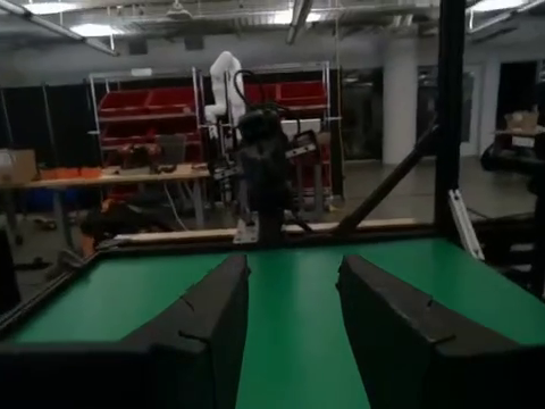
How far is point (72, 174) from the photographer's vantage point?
2779 millimetres

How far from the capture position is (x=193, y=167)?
10.004 ft

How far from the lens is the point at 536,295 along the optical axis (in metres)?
0.519

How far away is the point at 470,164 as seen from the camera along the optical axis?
482.7 cm

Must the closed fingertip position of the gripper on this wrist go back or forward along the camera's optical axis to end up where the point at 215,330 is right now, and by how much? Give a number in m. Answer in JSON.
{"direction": "back", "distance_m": 0.046}

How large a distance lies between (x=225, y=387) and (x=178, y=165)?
3271 millimetres

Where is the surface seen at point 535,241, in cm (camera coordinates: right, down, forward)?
(56.7, 8.0, 78.9)

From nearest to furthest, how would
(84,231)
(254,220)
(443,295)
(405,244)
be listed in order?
(443,295), (405,244), (254,220), (84,231)

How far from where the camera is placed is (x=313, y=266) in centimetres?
68.1

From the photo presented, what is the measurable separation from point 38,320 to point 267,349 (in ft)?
1.171

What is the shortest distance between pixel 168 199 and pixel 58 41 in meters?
2.798

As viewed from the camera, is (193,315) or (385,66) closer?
(193,315)

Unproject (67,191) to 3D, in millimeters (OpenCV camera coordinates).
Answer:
(-1667, -105, 2962)

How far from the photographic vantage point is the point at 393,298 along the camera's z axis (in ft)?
0.246

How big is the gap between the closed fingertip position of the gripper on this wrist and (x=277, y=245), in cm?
67.0

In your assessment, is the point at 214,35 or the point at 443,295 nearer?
the point at 443,295

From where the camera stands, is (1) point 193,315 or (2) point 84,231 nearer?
(1) point 193,315

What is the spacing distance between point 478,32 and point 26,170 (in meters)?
5.224

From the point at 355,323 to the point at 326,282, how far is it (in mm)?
529

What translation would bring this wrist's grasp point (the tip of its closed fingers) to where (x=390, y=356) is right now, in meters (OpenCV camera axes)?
(0.015, 0.011, -0.035)

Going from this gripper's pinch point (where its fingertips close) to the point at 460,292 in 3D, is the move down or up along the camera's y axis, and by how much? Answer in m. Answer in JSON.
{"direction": "down", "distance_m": 0.111}

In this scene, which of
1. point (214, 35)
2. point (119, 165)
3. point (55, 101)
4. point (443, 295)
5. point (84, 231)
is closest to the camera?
point (443, 295)

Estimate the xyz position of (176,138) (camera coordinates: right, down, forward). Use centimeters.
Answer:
(-85.8, -59.3, 328.7)

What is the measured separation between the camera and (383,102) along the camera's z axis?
186.64 inches

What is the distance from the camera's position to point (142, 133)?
3.642m

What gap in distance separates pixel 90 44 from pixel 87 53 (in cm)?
10.8

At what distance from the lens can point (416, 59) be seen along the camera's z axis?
4671mm
